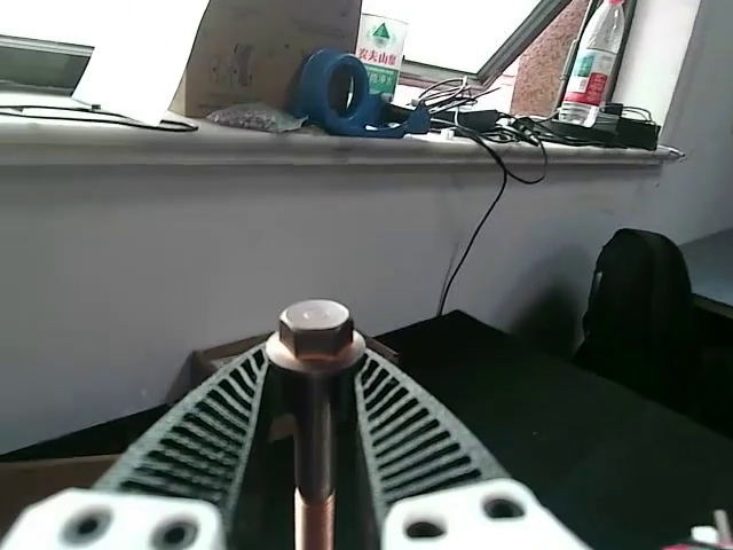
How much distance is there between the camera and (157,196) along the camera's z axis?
0.584 metres

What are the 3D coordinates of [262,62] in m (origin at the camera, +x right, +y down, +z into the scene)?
(-0.127, -0.255, 0.637)

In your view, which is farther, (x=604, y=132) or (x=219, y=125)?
(x=604, y=132)

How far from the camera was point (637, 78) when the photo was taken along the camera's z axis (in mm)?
1435

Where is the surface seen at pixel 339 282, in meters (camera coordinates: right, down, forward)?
(-0.041, 0.019, 0.807)

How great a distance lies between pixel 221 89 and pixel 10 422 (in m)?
0.432

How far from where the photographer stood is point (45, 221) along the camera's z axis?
1.694 ft

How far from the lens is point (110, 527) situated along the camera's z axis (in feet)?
0.242

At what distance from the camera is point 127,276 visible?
23.09 inches

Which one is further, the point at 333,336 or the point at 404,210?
the point at 404,210

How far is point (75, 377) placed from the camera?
1.908ft

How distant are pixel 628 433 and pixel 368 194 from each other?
51.4 centimetres

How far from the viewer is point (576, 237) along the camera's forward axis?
1.290 metres

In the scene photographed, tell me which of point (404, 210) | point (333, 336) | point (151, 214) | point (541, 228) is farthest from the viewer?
point (541, 228)

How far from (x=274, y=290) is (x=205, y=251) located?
0.122m

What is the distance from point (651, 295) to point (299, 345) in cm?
120.2

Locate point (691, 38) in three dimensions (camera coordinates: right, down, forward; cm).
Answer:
(86.2, -61.5, 136.8)

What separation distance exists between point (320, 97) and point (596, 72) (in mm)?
871

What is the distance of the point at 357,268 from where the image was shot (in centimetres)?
82.4

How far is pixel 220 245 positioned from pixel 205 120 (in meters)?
0.151

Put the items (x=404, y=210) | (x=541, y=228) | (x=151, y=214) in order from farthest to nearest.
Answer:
(x=541, y=228)
(x=404, y=210)
(x=151, y=214)

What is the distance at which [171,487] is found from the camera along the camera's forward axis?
0.087m

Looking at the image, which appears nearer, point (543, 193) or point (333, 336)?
point (333, 336)
